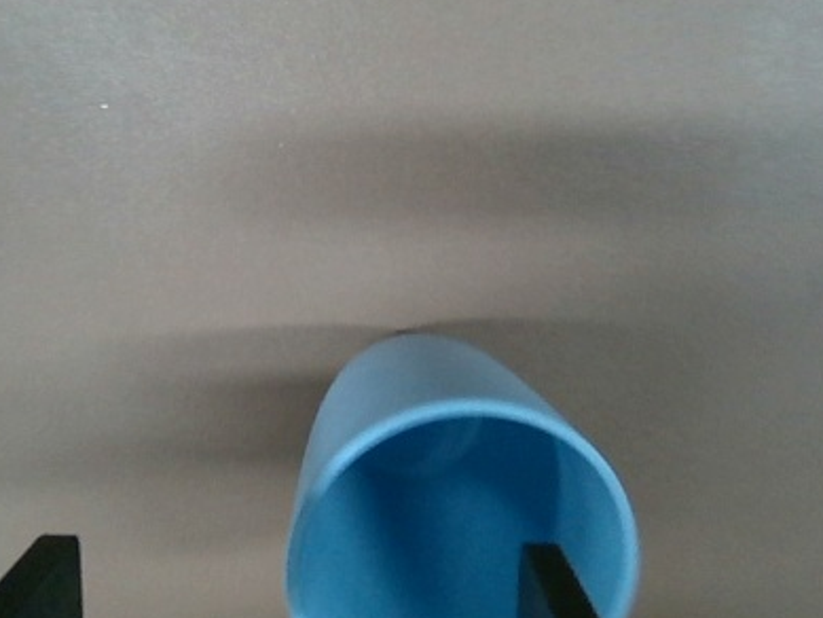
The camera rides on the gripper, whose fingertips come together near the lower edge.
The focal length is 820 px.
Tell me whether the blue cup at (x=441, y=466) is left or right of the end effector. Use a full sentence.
With the gripper as reference, the blue cup at (x=441, y=466) sits to the right.
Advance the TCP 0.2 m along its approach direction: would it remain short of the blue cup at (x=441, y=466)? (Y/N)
N.
